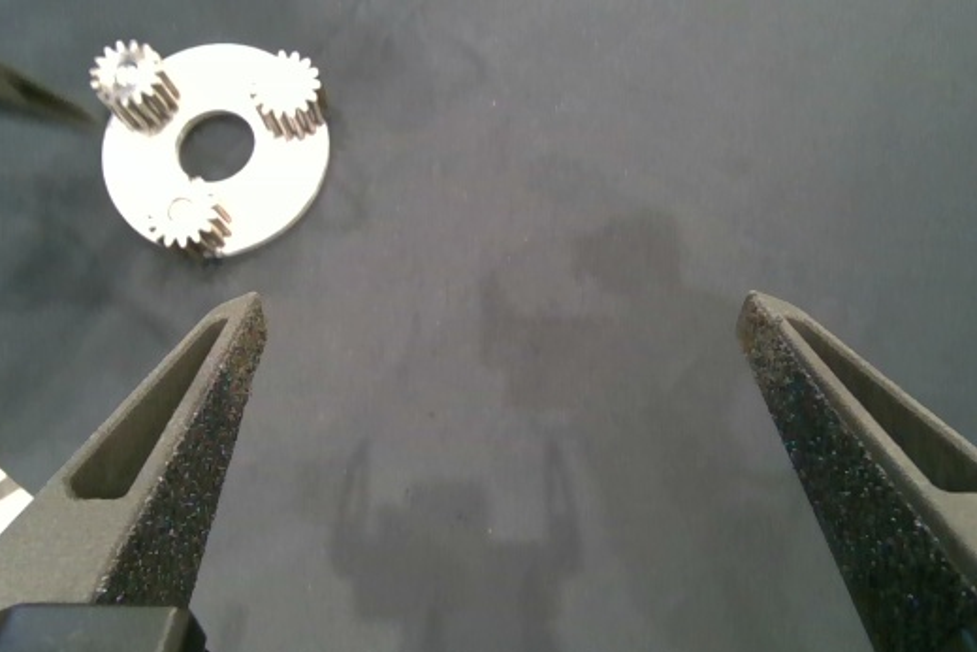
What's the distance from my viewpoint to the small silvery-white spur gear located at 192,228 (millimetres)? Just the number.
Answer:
347
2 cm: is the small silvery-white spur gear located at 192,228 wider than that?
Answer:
Yes.
